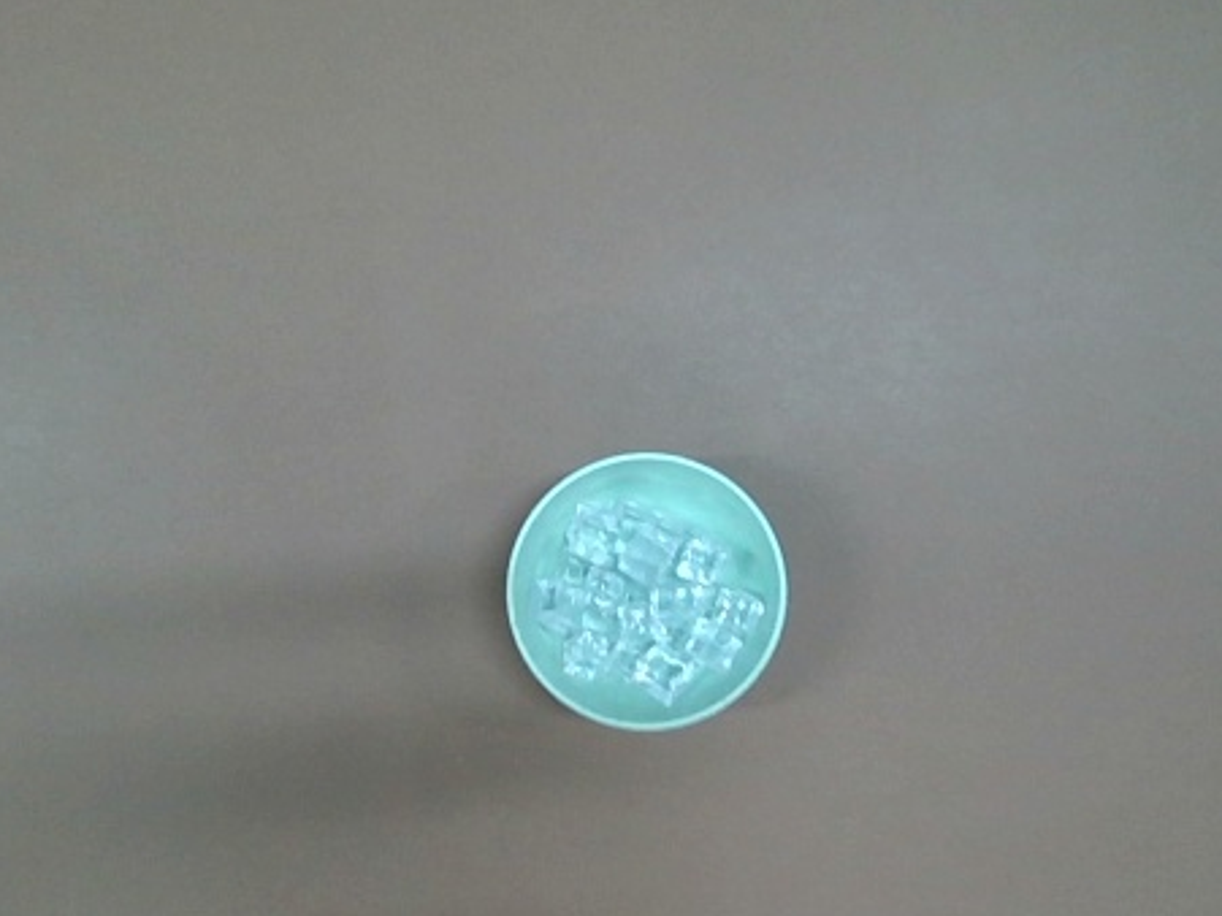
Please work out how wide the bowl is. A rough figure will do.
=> Around 13cm.
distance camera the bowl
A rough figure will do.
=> Around 51cm.
